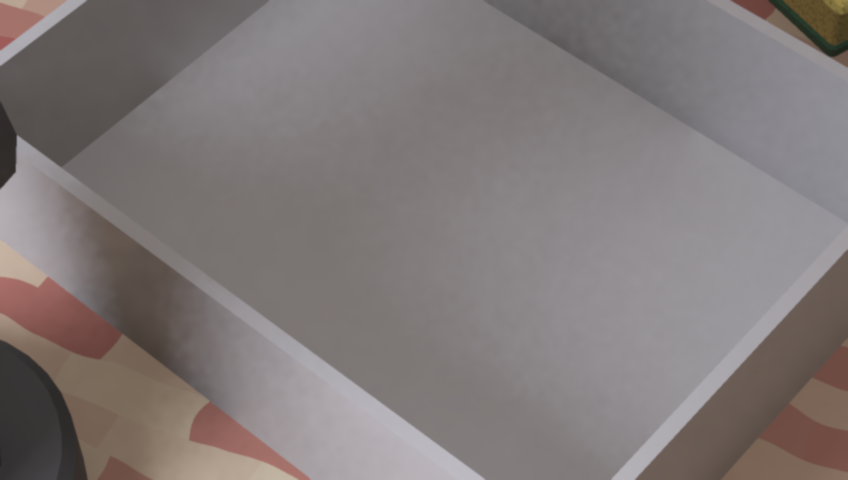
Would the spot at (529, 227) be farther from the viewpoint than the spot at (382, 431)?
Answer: Yes
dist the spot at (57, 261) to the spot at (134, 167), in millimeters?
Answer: 59 millimeters
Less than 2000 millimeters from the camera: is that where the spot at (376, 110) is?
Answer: Yes
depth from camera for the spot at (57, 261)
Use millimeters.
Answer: 714 millimeters
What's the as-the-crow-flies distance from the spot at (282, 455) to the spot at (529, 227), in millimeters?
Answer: 128 millimeters
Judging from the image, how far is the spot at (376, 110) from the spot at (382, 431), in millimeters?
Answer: 194 millimeters
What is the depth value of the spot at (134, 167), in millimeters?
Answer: 758 millimeters
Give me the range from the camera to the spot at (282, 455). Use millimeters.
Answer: 683 millimeters
